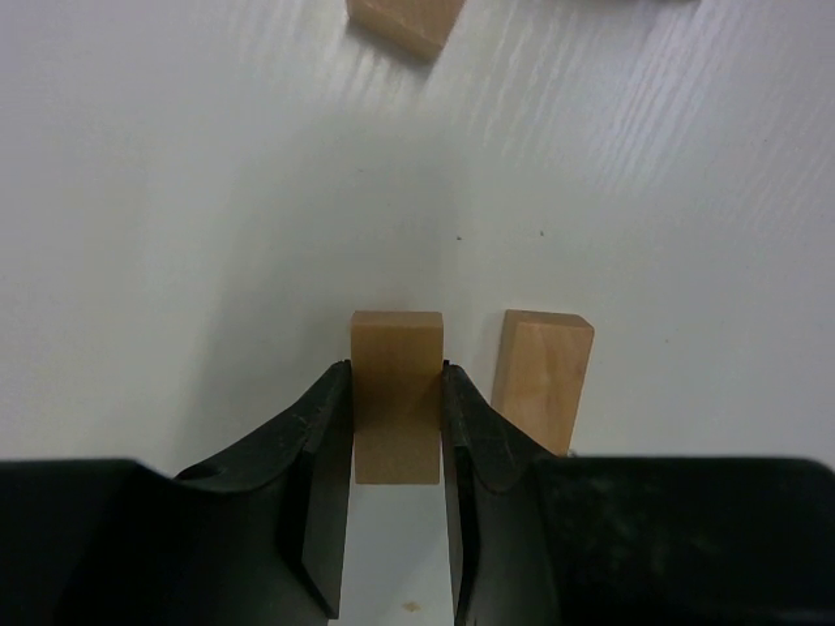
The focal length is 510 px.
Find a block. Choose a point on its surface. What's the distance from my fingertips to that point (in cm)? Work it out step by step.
Where the fingertips would meet: at (399, 377), depth ≈ 14.9 cm
Block: at (546, 346), depth ≈ 15.6 cm
Forward = object depth − fingertip depth = 15.6 − 14.9 = 0.7 cm
Right of the fingertips ≈ 4.5 cm
Down from the fingertips ≈ -0.9 cm
Straight-line distance = √(forward² + right² + down²) = √(0.7² + 4.5² + (-0.9)²) = 4.6 cm
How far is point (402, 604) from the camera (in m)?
0.199
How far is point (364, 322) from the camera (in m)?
0.137
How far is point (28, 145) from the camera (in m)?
0.136
